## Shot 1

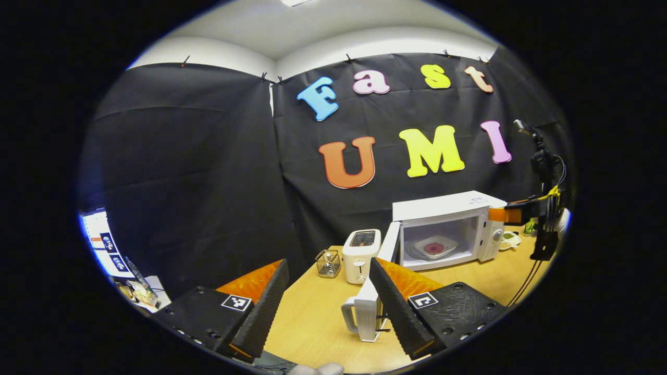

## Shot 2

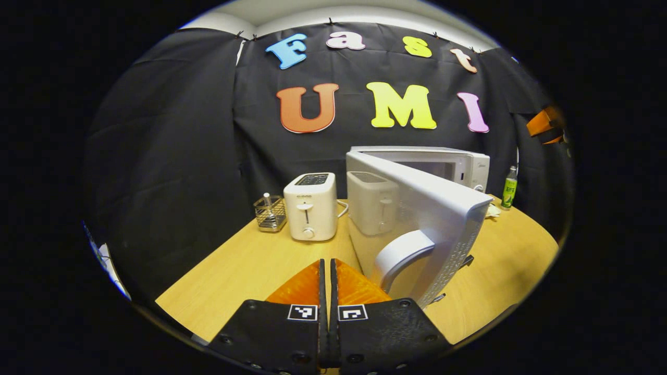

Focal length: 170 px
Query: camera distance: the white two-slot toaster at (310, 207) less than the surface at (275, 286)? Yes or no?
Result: no
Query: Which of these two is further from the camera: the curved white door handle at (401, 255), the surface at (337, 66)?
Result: the surface at (337, 66)
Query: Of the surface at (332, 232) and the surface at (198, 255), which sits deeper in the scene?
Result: the surface at (198, 255)
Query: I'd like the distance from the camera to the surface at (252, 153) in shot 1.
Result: 76.5 centimeters
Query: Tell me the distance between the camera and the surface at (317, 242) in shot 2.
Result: 40.8 centimeters
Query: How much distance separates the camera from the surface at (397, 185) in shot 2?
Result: 15.5 centimeters
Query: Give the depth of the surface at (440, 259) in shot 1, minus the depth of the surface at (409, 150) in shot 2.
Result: 8.9 centimeters
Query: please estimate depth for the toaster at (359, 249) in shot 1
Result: 46.5 centimeters
